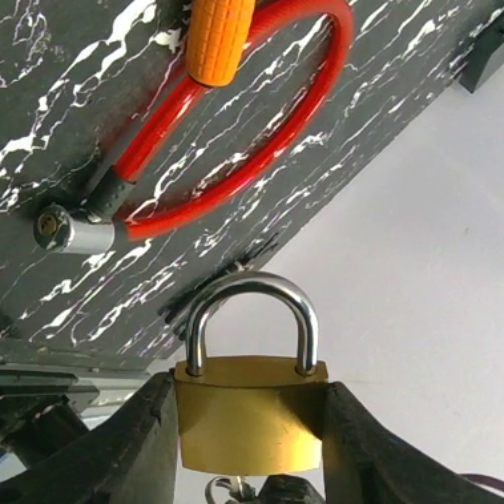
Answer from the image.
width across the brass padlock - 0.04 m.
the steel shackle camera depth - 0.13 m.
